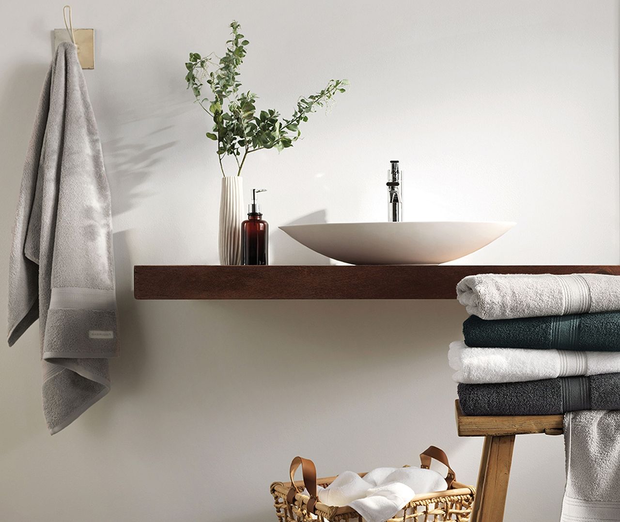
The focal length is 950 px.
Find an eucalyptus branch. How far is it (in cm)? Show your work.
Location: (242, 106)
Endpoints: (185, 67), (298, 137)
Apparent size = √((298 - 185)² + (137 - 67)²) = 133 px
Physical size ≈ 31.8 cm
Distance from the camera = focal length × physical size / apparent size = 950 × 31.8 / 133 = 227.1 cm
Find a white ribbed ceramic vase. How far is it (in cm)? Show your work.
Location: (230, 220)
Endpoints: (229, 264), (232, 176)
Apparent size = √((232 - 229)² + (264 - 176)²) = 88 px
Physical size ≈ 20.9 cm
Distance from the camera = focal length × physical size / apparent size = 950 × 20.9 / 88 = 225.6 cm
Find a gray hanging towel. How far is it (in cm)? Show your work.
Location: (67, 247)
Endpoints: (61, 45), (67, 423)
Apparent size = √((67 - 61)² + (423 - 45)²) = 378 px
Physical size ≈ 90.7 cm
Distance from the camera = focal length × physical size / apparent size = 950 × 90.7 / 378 = 227.9 cm
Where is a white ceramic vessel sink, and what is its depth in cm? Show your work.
Location: (398, 240)
Endpoints: (281, 229), (514, 225)
Apparent size = √((514 - 281)² + (229 - 225)²) = 233 px
Physical size ≈ 51.5 cm
Distance from the camera = focal length × physical size / apparent size = 950 × 51.5 / 233 = 210.0 cm
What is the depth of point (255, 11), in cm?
239.9
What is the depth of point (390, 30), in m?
2.394
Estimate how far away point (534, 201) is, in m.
2.392
